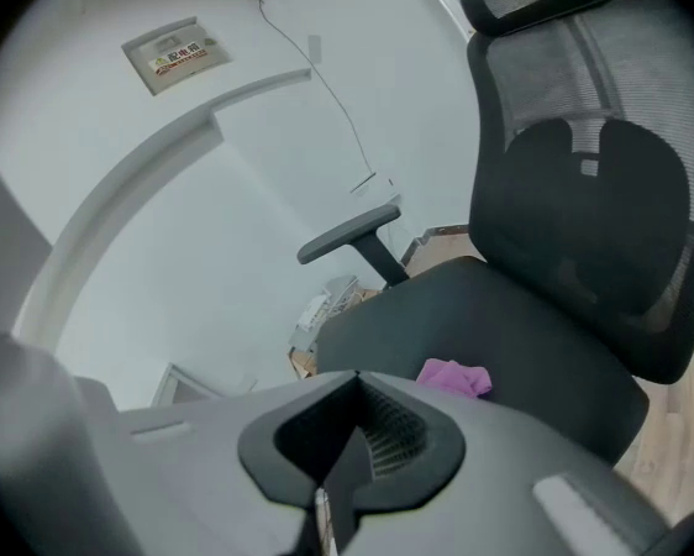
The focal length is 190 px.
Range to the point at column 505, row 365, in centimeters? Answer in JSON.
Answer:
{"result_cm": 19.6}
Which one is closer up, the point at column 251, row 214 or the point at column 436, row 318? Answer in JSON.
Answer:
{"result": "point at column 436, row 318"}
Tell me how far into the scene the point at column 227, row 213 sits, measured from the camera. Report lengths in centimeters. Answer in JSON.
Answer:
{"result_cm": 77.6}
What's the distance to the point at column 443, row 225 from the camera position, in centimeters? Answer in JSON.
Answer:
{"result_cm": 112.8}
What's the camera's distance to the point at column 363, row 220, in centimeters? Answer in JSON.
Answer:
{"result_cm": 36.6}
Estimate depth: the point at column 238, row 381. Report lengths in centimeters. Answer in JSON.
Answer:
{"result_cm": 83.4}
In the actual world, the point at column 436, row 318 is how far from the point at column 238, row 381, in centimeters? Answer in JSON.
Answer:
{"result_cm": 101.4}
